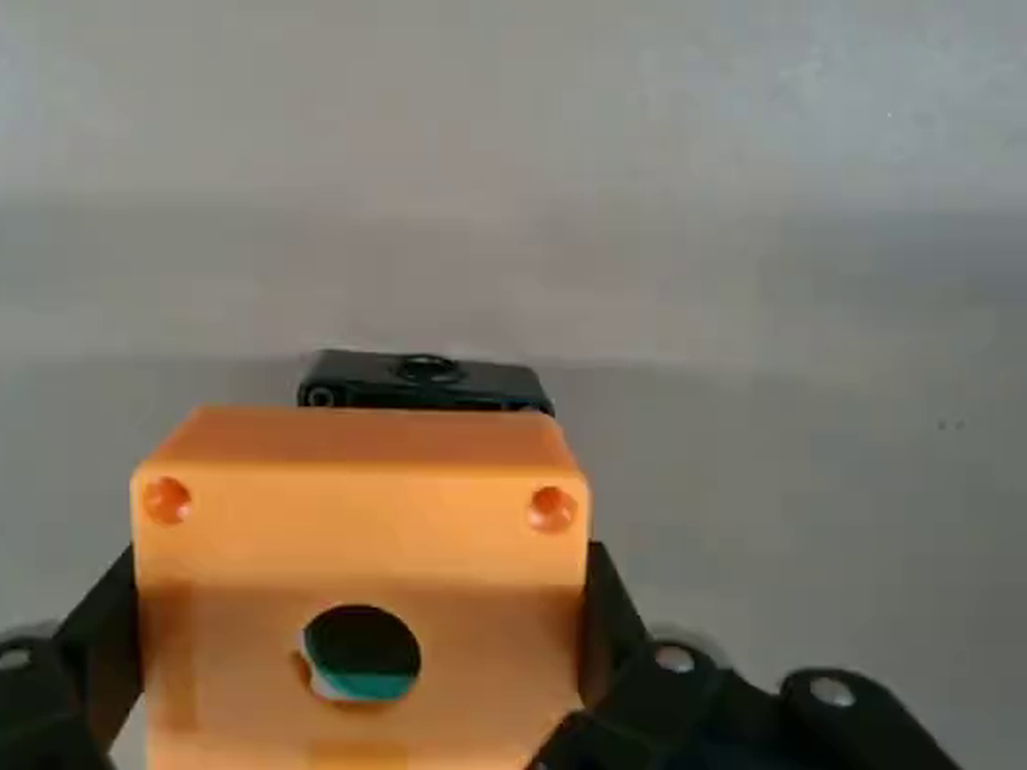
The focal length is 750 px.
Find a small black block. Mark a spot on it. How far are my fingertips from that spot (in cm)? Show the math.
Where the fingertips would meet: at (371, 560), depth ≈ 15.6 cm
Small black block: at (426, 384), depth ≈ 21.0 cm
Forward = object depth − fingertip depth = 21.0 − 15.6 = 5.4 cm
Right of the fingertips ≈ 1.2 cm
Down from the fingertips ≈ -3.2 cm
Straight-line distance = √(forward² + right² + down²) = √(5.4² + 1.2² + (-3.2)²) = 6.4 cm
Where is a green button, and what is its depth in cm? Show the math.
Location: (362, 681)
Opposite edges: (302, 653), (420, 653)
Apparent span = 420 − 302 = 118 px
Real span ≈ 2.0 cm
Distance = focal length × real span / apparent span = 750 × 2.0 / 118 = 12.7 cm
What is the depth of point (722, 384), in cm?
23.5
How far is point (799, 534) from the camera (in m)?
0.244
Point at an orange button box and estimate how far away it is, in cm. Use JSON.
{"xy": [362, 587], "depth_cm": 12.5}
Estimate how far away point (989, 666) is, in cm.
25.2
